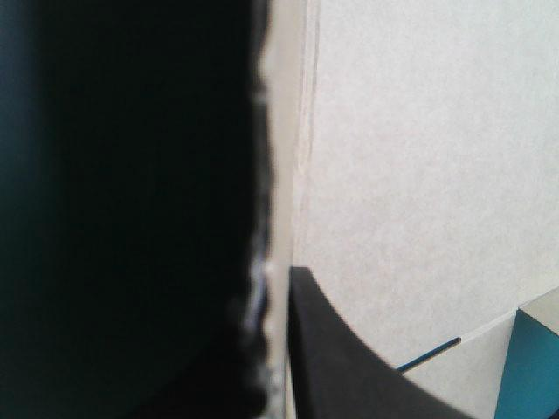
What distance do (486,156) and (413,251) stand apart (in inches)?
2.32

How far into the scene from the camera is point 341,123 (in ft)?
0.472

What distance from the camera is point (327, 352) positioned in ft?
0.251

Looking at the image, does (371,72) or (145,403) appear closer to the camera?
(145,403)

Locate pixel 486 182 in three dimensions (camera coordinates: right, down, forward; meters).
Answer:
(0.100, -0.003, 0.207)

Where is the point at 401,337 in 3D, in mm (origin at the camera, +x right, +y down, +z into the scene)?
(56, 67, 194)

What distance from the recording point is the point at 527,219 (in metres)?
0.241

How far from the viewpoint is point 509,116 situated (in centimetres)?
20.5

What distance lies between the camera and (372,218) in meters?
0.164

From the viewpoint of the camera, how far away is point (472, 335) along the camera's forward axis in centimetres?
23.4

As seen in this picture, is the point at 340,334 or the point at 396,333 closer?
the point at 340,334

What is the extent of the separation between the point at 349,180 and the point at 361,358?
0.084 metres

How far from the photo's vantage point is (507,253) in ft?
0.775

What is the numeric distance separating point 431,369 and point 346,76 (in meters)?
0.157

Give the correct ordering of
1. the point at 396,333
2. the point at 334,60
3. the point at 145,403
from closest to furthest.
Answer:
the point at 145,403
the point at 334,60
the point at 396,333

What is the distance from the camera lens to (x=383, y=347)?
187 millimetres

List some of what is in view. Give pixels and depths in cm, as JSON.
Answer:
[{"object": "box", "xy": [419, 174], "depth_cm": 17.5}]

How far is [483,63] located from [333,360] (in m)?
0.156
